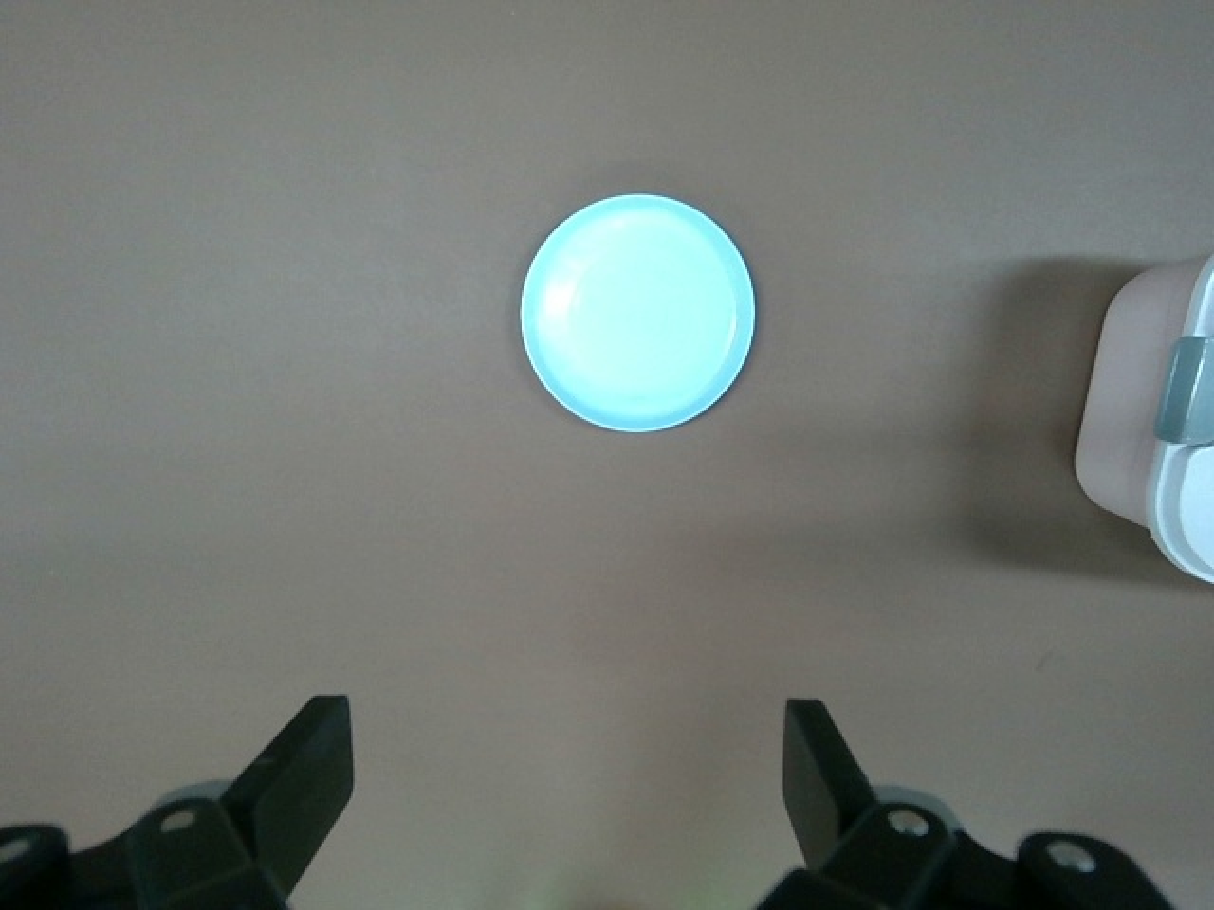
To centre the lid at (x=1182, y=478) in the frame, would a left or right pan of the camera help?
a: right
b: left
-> a
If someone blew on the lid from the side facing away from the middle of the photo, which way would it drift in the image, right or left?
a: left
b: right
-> a
